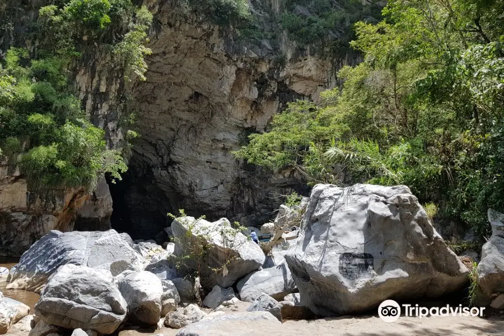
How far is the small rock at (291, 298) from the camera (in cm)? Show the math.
Edge pixels: (283, 298), (300, 298)
Physical size ≈ 31.2 cm
Size in pixels = 300 - 283 = 17 px
Focal length ≈ 390 px
Distance = focal length × physical size / size in pixels = 390 × 31.2 / 17 = 715.8 cm
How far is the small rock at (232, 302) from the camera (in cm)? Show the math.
Edge pixels: (222, 305), (238, 298)
Physical size ≈ 35.1 cm
Size in pixels = √((238 - 222)² + (305 - 298)²) = 17 px
Distance = focal length × physical size / size in pixels = 390 × 35.1 / 17 = 805.2 cm
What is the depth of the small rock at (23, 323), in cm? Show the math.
Edge pixels: (15, 328), (33, 315)
Physical size ≈ 36.2 cm
Size in pixels = √((33 - 15)² + (328 - 315)²) = 22 px
Distance = focal length × physical size / size in pixels = 390 × 36.2 / 22 = 641.7 cm
